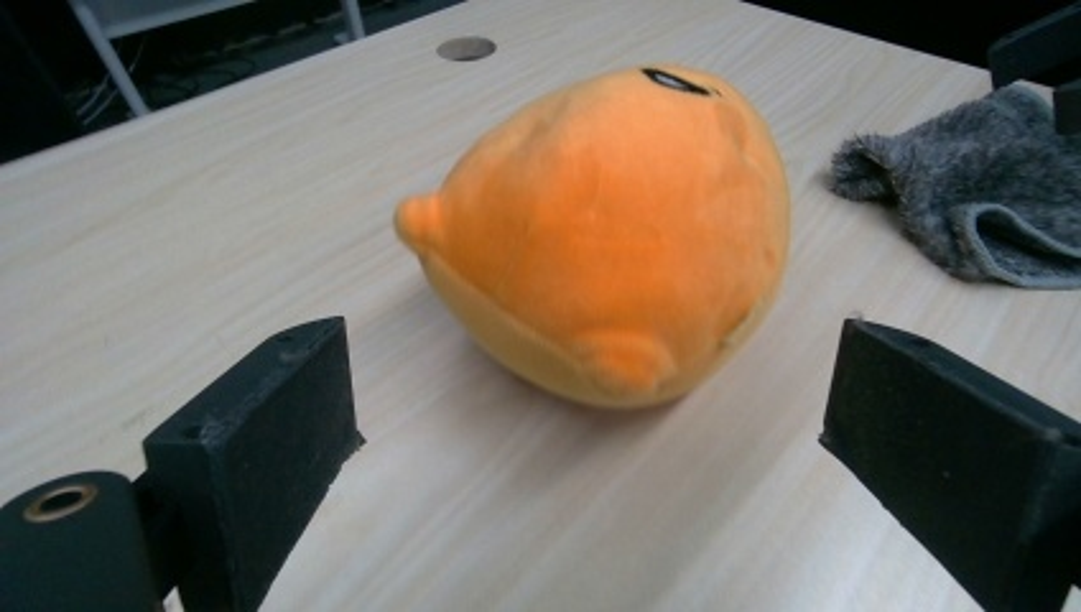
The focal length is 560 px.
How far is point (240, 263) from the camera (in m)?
0.290
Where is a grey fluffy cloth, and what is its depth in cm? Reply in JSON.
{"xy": [980, 192], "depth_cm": 28.9}
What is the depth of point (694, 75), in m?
0.191
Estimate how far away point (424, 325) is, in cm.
26.0
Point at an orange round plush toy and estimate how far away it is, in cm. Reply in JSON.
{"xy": [613, 230], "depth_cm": 16.1}
